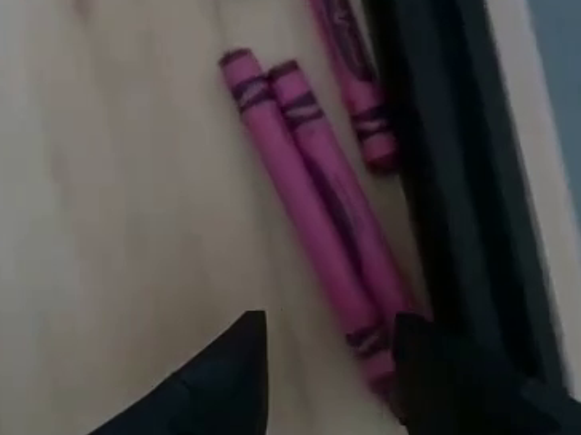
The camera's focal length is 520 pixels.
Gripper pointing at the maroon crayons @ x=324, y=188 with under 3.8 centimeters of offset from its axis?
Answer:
Yes.
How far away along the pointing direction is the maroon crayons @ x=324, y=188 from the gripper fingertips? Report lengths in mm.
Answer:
20 millimeters.
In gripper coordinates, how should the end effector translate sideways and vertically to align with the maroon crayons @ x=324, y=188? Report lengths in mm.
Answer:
Left: 2 millimeters, up: 26 millimeters.
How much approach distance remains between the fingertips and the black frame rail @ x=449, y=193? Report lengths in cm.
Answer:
1.4 centimeters.
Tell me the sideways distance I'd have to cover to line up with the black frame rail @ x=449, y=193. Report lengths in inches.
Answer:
Right: 1.0 inches.
